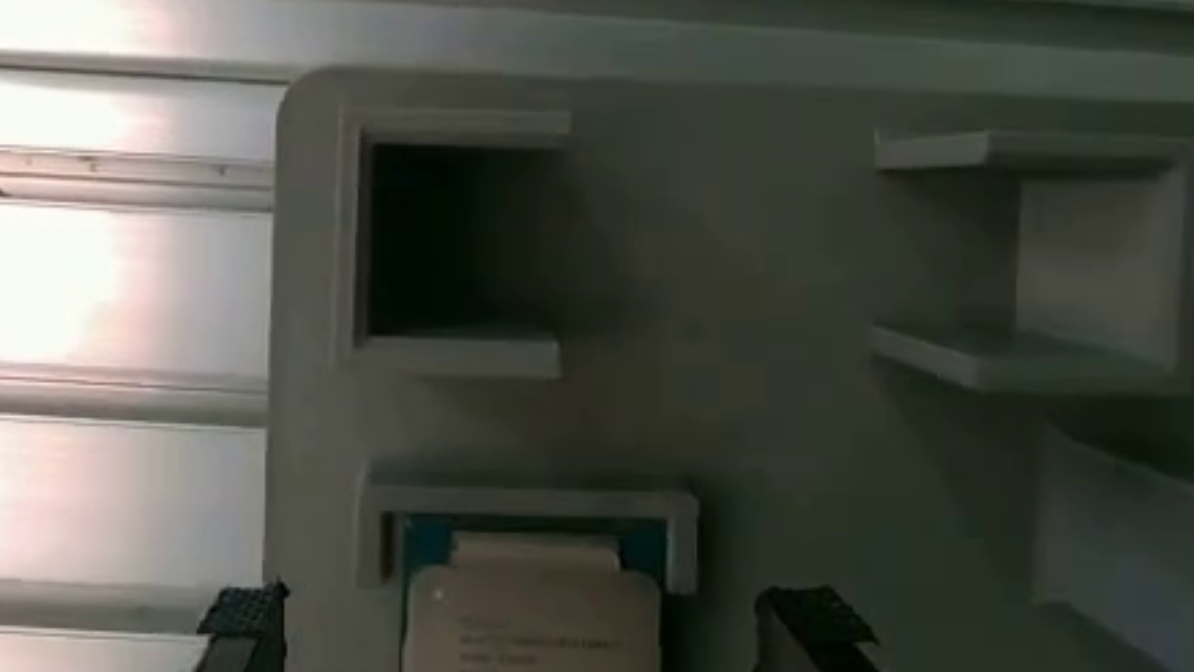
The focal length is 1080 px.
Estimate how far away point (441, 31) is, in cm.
19.8
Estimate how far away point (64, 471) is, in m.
0.199
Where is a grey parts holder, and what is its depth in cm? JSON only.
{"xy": [1105, 241], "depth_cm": 17.1}
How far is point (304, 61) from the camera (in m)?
0.198
